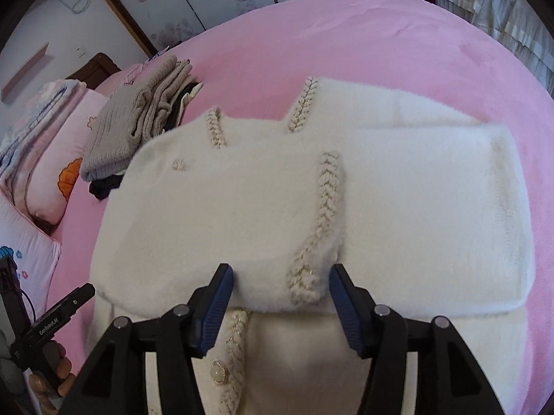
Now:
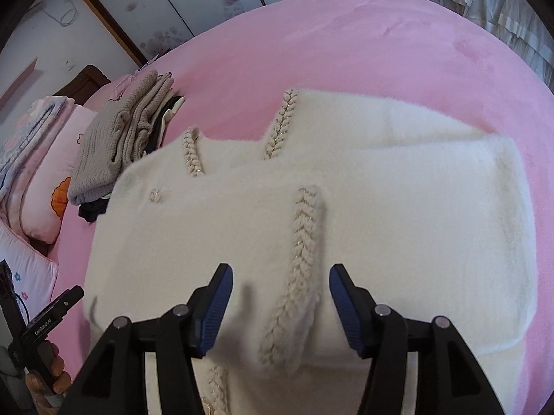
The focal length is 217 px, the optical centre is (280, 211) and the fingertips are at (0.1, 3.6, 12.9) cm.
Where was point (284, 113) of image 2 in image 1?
[305, 96]
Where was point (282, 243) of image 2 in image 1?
[308, 196]
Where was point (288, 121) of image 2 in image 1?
[309, 103]
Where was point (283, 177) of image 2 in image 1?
[306, 147]
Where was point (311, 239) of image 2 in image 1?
[335, 191]
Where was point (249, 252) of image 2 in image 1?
[275, 205]
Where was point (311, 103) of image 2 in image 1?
[329, 90]
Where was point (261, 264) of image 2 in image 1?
[288, 215]
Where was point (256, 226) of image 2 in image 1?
[283, 184]
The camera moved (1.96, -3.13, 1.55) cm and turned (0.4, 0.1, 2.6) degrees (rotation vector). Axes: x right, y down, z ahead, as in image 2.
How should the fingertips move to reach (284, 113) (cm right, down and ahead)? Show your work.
Same point in image 1: (305, 96)
Lens distortion: too large to triangulate
Estimated depth ≈ 21.6 cm
Right of the camera ≈ 0.4 cm
Down from the camera ≈ -10.6 cm
Offset = (right, down, depth) - fingertips = (0.4, -10.6, 21.6) - (0.1, 3.6, 12.9) = (0.3, -14.2, 8.7) cm
Between the fingers? no
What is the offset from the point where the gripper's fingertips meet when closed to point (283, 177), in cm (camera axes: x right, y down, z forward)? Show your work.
Same point in image 1: (306, 147)
Lens distortion: too large to triangulate
Estimated depth ≈ 19.0 cm
Right of the camera = (x - centre x) · depth / focal length = (283 - 280) · 19.0 / 217 = 0.3 cm
Down from the camera = (y - centre y) · depth / focal length = (177 - 211) · 19.0 / 217 = -3.0 cm
Offset = (right, down, depth) - fingertips = (0.3, -3.0, 19.0) - (0.1, 3.6, 12.9) = (0.2, -6.6, 6.1) cm
Between the fingers? no
